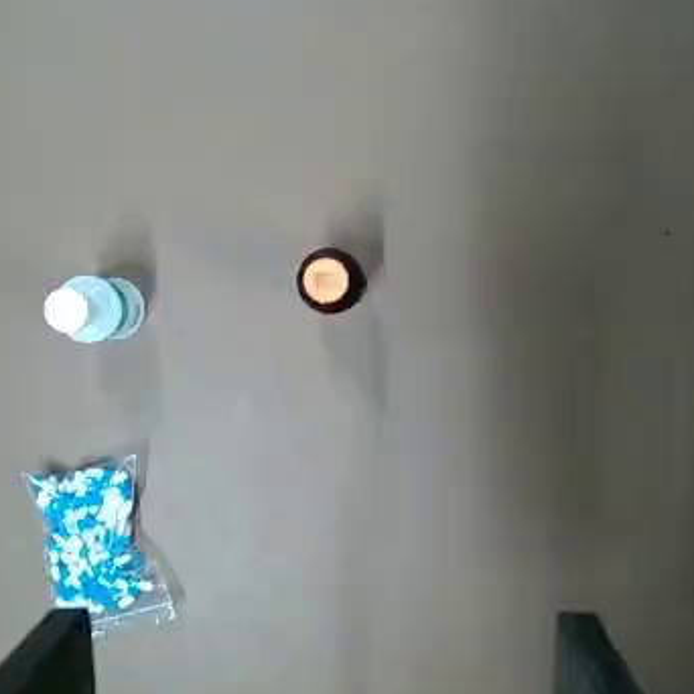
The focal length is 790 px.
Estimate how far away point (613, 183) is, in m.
0.592
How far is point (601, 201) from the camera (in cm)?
59.3
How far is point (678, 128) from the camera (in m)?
0.587
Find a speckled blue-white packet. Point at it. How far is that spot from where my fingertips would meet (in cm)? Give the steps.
Where the fingertips would meet: at (329, 624), depth ≈ 15.6 cm
Speckled blue-white packet: at (104, 571), depth ≈ 62.1 cm
Forward = object depth - fingertip depth = 62.1 - 15.6 = 46.5 cm
Right of the fingertips ≈ -20.2 cm
Down from the fingertips ≈ 11.0 cm
Distance = √(forward² + right² + down²) = √(46.5² + (-20.2)² + 11.0²) = 51.9 cm
